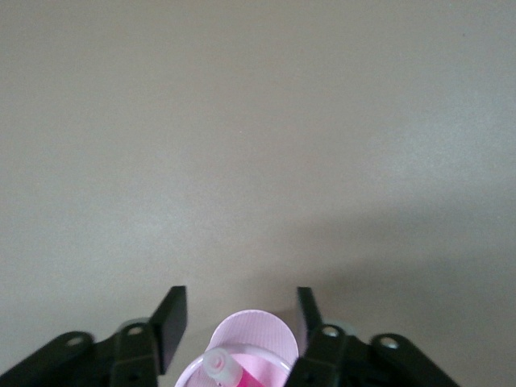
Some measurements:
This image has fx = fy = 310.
If the jaws kept going straight ahead, would they pass within 20 mm of the pink marker?
=> No.
